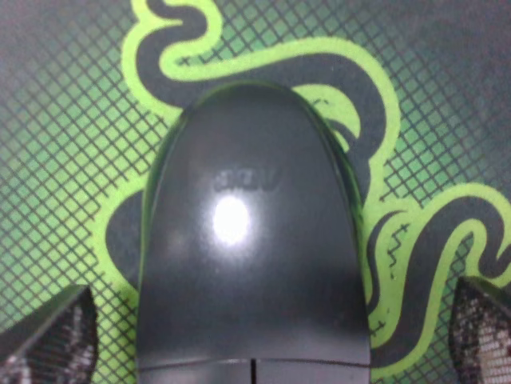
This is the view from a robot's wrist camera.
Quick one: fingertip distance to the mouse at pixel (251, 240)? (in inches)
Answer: approximately 1.1 in
